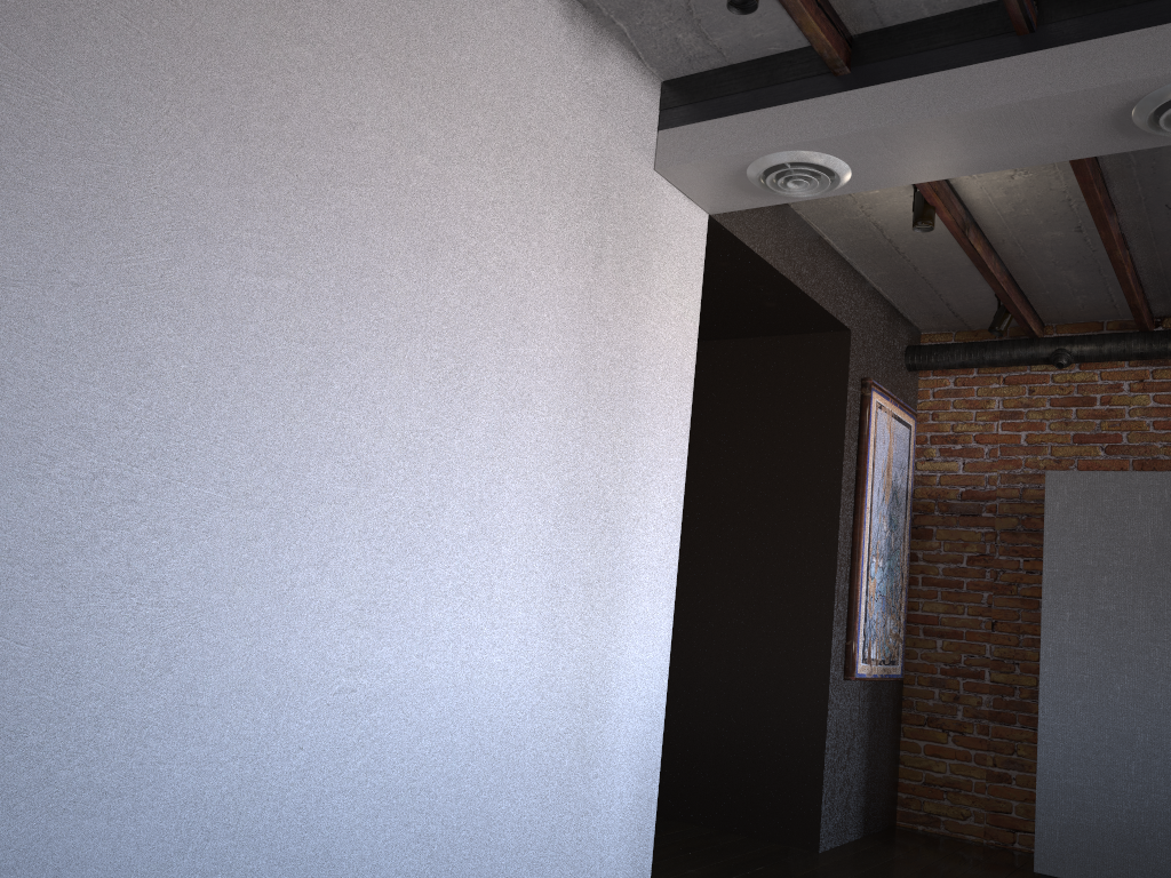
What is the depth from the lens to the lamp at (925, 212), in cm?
390.4
